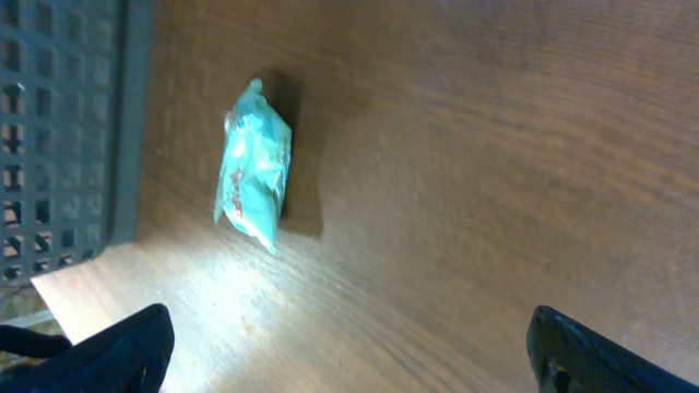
To bring the tool in line with the mint-green plastic pouch, nudge it left.
Moving straight along its axis, the tool tip reaches the level of the mint-green plastic pouch after 18.2 cm.
